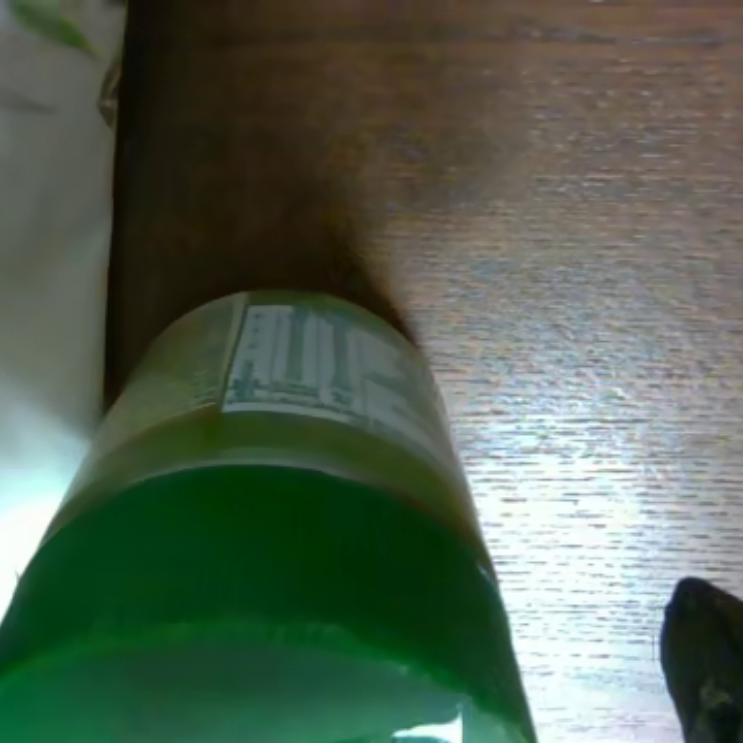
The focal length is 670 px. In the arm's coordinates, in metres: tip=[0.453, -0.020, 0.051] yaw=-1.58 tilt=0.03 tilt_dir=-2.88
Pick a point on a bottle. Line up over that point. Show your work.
Bottle: at (256, 601)
Where the gripper would land: (316, 413)
Offset right in the picture ≈ -0.005 m
Offset up in the picture ≈ 0.024 m, ignoring height (the point only appears below the landing spot because of the viewpoint)
Picture right, in the arm's axes = (cos(yaw), sin(yaw)) = (cos(-1.58), sin(-1.58)) = (-0.009, -1.000)
Picture up, in the arm's axes = (-sin(yaw), cos(yaw)) = (1.000, -0.009)
Move = offset right × picture right + offset up × picture up = -0.005 × (-0.009, -1.000) + 0.024 × (1.000, -0.009) = (0.024, 0.005) m
New position = tip + move = (0.453, -0.020) + (0.024, 0.005) = (0.477, -0.015) m
Length of the move = √(0.024² + 0.005²) = 0.025 m
Lined up before moving (within 0.02 m)? 0.025 ≥ 0.02, so no
